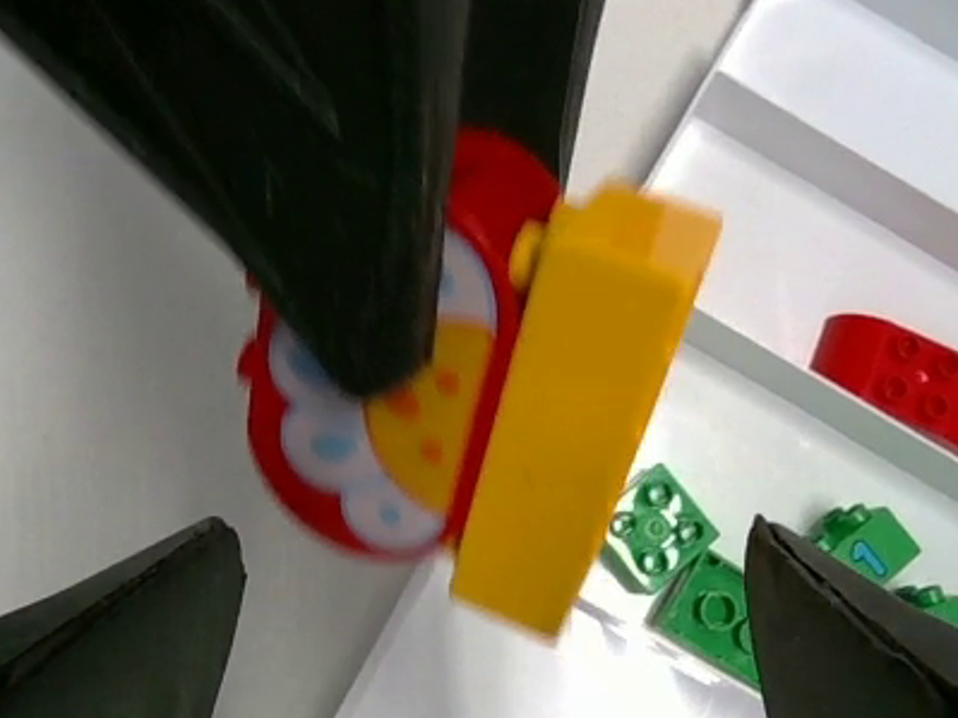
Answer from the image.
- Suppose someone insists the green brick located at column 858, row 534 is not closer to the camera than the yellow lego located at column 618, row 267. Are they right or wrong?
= right
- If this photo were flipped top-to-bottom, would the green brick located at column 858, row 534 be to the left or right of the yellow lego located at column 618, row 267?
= right
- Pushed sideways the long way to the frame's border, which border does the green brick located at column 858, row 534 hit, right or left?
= left
